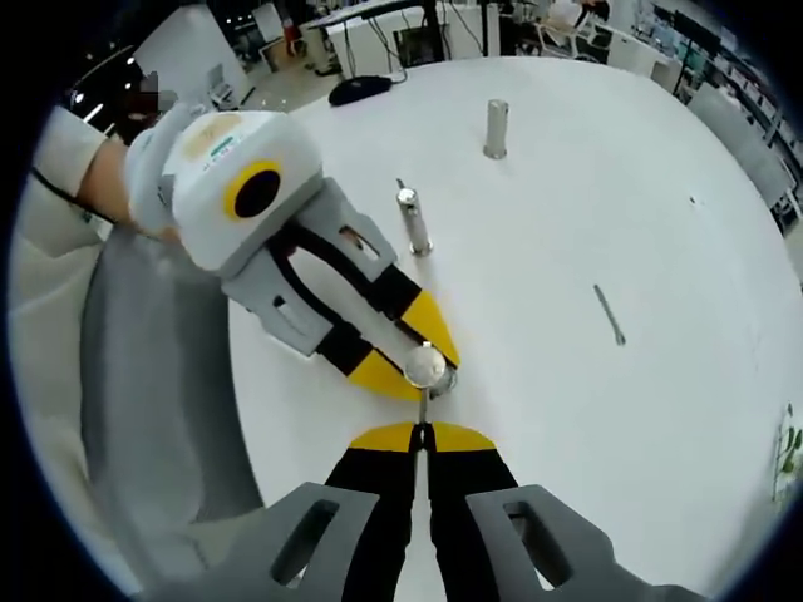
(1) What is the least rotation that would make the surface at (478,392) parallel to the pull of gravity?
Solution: 90°.
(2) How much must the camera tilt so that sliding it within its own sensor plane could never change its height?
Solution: 24°.
